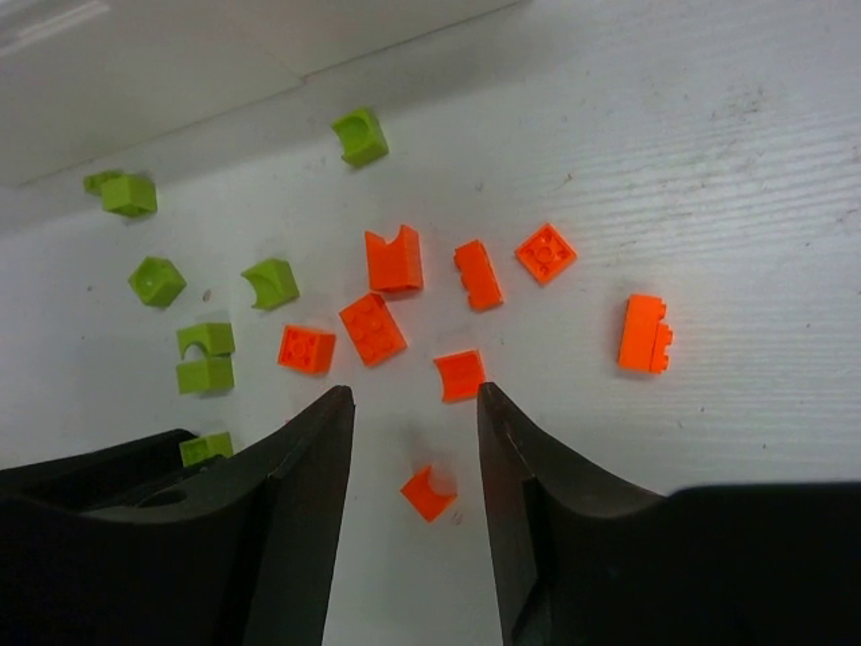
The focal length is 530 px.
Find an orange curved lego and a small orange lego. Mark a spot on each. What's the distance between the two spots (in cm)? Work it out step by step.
Orange curved lego: at (396, 261), depth: about 19.2 cm
Small orange lego: at (545, 255), depth: about 18.7 cm
Gap in the image plane: about 5.3 cm
Depth gap = 19.2 - 18.7 = 0.5 cm
Distance = sqrt(gap in the image plane^2 + depth gap^2) = sqrt(5.3^2 + 0.5^2) = 5.3 cm
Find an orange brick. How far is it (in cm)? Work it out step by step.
Location: (306, 349)
Edge pixels: (282, 345), (332, 355)
Apparent size = sqrt((332 - 282)^2 + (355 - 345)^2) = 51 px
Actual size: about 2.0 cm
Depth = focal length * actual size / apparent size = 530 * 2.0 / 51 = 20.8 cm
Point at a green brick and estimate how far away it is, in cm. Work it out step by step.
Location: (357, 128)
Edge pixels: (350, 113), (369, 162)
Apparent size = sqrt((369 - 350)^2 + (162 - 113)^2) = 53 px
Actual size: about 1.9 cm
Depth = focal length * actual size / apparent size = 530 * 1.9 / 53 = 19.0 cm
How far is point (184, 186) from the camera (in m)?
0.240
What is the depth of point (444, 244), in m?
0.202
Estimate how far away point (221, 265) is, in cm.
23.3
